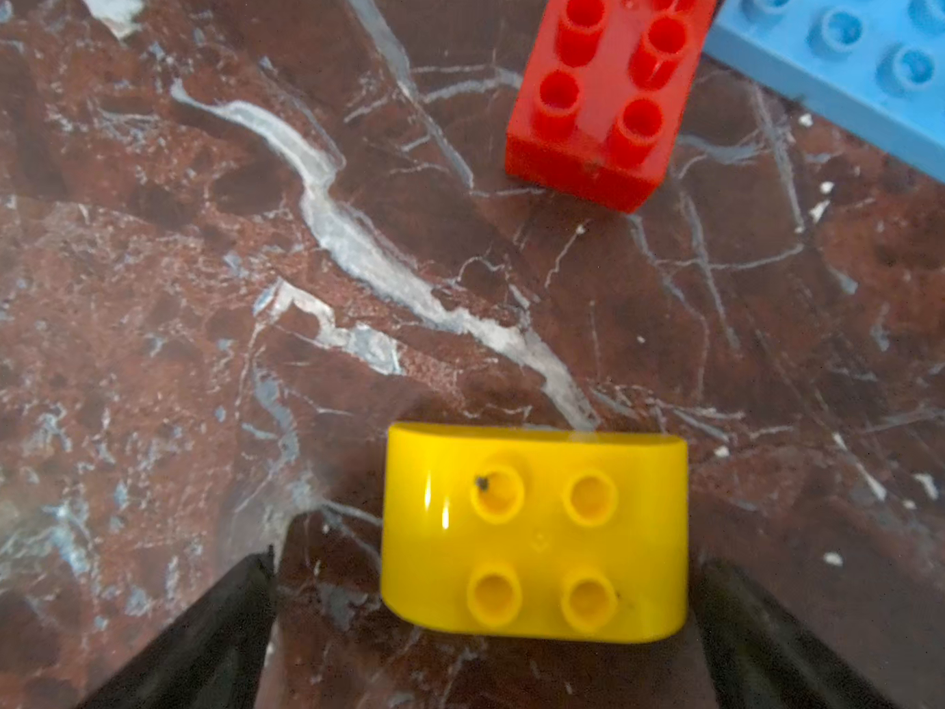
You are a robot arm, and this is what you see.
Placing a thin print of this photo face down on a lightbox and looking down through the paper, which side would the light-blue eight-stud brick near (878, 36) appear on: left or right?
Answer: Left.
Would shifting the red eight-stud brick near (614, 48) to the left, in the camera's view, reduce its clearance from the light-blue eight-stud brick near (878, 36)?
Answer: No.
